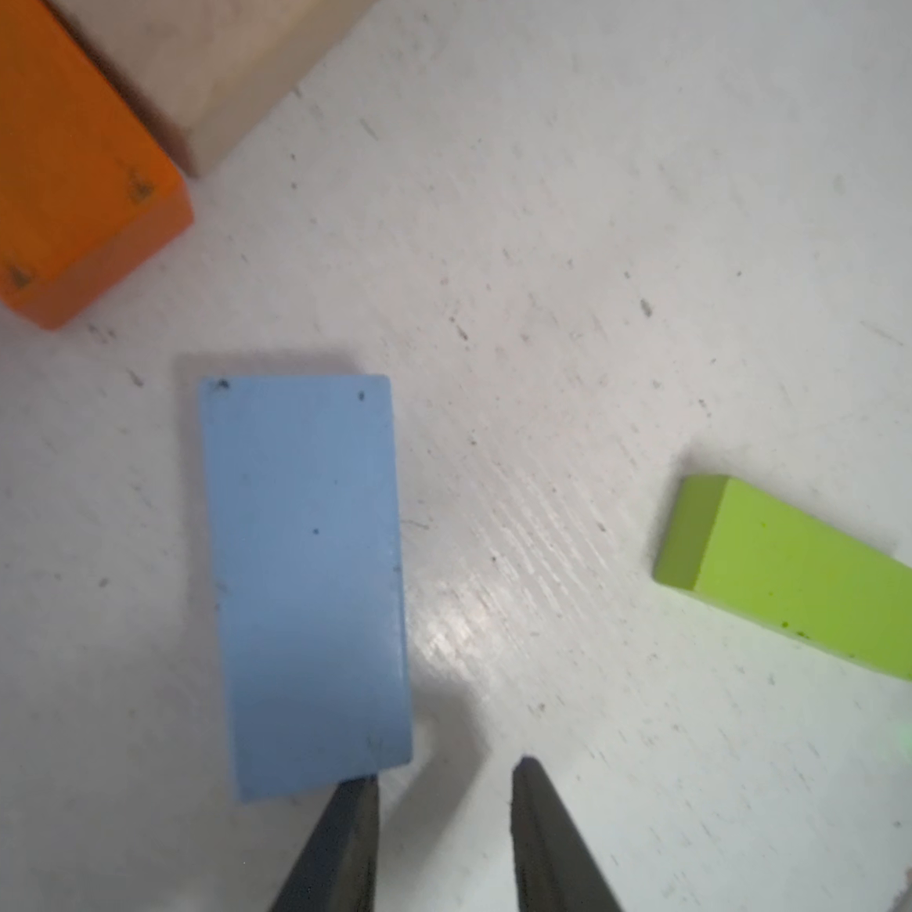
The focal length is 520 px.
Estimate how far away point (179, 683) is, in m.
0.085
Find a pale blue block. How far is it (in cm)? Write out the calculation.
Position in the image: (307, 582)
Edges: (292, 375), (324, 785)
Size in the image = √((324 − 292)² + (785 − 375)²) = 411 px
True size ≈ 6.0 cm
Distance from the camera = focal length × true size / size in the image = 520 × 6.0 / 411 = 7.6 cm
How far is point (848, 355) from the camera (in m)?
0.126
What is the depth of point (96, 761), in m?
0.082
